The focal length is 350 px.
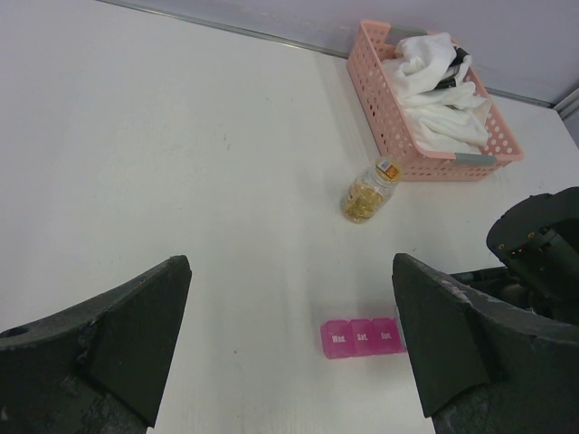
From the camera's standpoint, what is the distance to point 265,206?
45.6 cm

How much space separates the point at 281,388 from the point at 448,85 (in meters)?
0.499

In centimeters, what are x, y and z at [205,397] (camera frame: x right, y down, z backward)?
(-8.5, 17.3, -33.3)

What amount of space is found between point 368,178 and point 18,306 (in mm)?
384

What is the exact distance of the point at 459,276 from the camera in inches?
13.75

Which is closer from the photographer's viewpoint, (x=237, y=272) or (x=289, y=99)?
(x=237, y=272)

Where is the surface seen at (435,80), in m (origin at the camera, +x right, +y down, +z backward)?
(0.212, -0.206, -0.529)

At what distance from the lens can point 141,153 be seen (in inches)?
17.29

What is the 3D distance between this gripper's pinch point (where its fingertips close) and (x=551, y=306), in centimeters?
21.1

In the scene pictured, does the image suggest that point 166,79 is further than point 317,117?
No

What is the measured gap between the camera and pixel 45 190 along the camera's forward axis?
0.381 metres

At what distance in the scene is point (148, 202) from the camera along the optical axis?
411mm

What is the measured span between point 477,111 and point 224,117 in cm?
41.5

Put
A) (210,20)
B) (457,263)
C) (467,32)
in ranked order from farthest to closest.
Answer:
1. (467,32)
2. (210,20)
3. (457,263)

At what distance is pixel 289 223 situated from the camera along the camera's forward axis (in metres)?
0.455

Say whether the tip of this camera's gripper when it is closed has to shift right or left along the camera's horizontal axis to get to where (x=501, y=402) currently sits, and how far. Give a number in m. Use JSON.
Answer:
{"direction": "right", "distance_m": 0.045}

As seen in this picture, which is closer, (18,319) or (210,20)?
(18,319)

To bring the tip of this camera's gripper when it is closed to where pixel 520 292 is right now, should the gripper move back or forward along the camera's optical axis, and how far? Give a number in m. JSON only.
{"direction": "forward", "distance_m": 0.137}

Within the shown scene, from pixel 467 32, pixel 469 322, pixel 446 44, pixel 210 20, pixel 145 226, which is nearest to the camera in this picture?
pixel 469 322

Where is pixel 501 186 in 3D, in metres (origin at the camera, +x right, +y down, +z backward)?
(0.368, -0.053, -0.624)

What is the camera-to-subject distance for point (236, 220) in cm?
43.4

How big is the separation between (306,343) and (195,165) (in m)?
0.257

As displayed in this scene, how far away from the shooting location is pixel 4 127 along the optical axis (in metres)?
0.401

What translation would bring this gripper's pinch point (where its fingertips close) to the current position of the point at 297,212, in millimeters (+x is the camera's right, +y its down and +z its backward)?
(5, -25, -318)

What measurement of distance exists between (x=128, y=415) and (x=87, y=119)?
0.442m

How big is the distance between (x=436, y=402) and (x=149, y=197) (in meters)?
0.384

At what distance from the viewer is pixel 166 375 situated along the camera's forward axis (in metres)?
0.121
